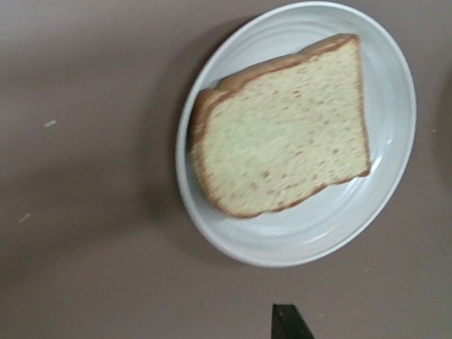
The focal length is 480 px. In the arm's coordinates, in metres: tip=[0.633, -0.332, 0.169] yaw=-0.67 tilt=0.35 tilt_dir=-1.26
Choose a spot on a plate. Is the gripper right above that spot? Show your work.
Plate: pixel (307, 245)
Where the gripper would land: (74, 159)
Offset right in the image ≈ 0.178 m
Offset up in the image ≈ -0.089 m
Image right, in the arm's axes = (cos(yaw), sin(yaw)) = (cos(-0.67), sin(-0.67)) = (0.784, -0.621)
Image up, in the arm's axes = (-sin(yaw), cos(yaw)) = (0.621, 0.784)
Move = offset right * image right + offset up * image up = 0.178 * (0.784, -0.621) + (-0.089) * (0.621, 0.784) = (0.084, -0.180) m
Target = tip + move = (0.633, -0.332) + (0.084, -0.180) = (0.717, -0.512) m
Length of the move = sqrt(0.084^2 + (-0.180)^2) = 0.199 m
Lined up (within 0.02 m)? 0.199 >= 0.02, so no
